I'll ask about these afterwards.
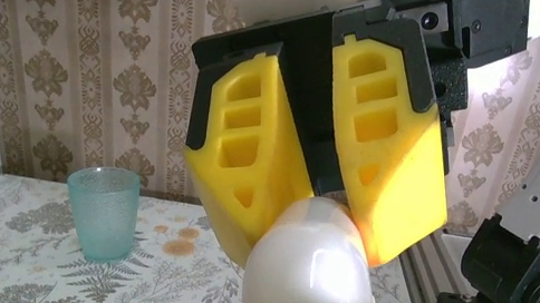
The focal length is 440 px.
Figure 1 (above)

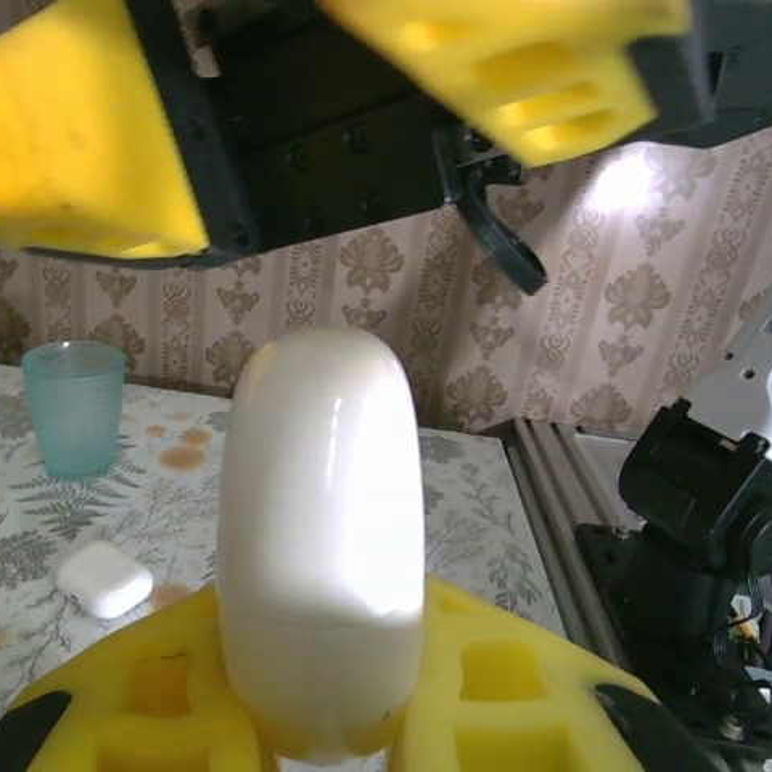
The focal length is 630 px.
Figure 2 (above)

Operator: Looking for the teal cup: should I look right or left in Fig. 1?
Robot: left
